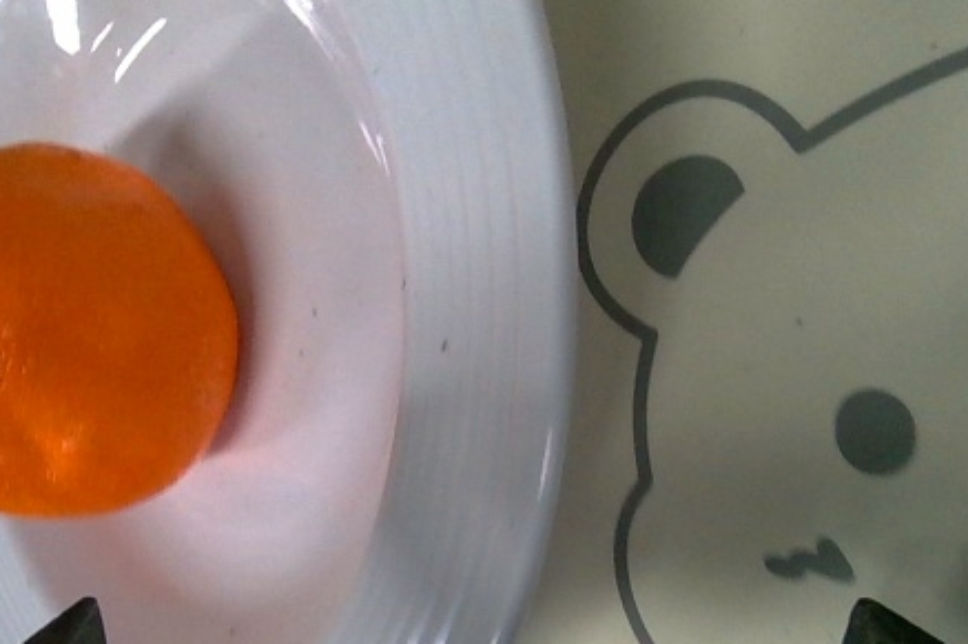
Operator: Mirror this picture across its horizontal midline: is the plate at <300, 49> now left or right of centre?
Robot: Left
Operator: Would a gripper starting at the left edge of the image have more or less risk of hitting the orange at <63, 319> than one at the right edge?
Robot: More
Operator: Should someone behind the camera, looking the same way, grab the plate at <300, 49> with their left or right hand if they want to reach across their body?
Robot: Right
